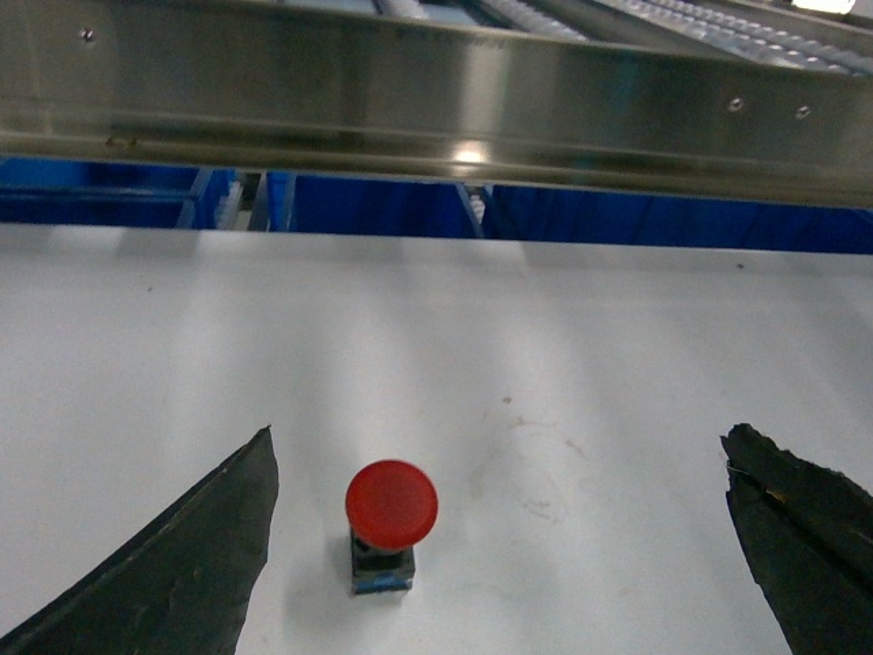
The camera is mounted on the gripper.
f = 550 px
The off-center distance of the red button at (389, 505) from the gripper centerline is 3.2 cm left.
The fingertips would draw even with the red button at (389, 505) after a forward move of 8.4 cm.
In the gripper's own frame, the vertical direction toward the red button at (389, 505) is down.
